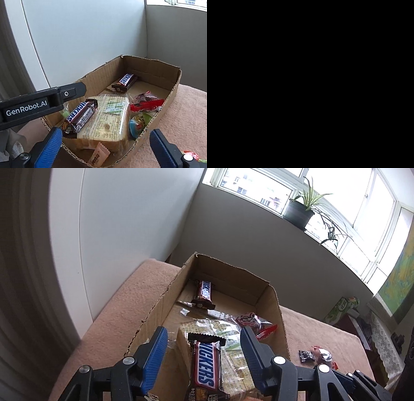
hey which is further back, the white cabinet wall located at x=71, y=22 or the bread pack located at x=106, y=122
Answer:
the white cabinet wall
Depth of the green candy located at x=139, y=125 from the viewer? No need to be exact.
Answer:
approximately 20 cm
What's the camera's distance to the red packet located at x=145, y=104? No need to be exact.
Answer:
approximately 20 cm
Is the pink packet located at x=98, y=155 located more distant from the camera compared to the cardboard box located at x=173, y=89? Return a boolean.
Answer:
false
Camera distance of the table located at x=202, y=113? No need to be exact.
Answer:
approximately 21 cm
Which of these is closer to the viewer: pixel x=103, y=55 or pixel x=122, y=136?
Answer:
pixel x=122, y=136
What distance is pixel x=77, y=35 from the camera at? No need to be exact.
Answer:
approximately 35 cm
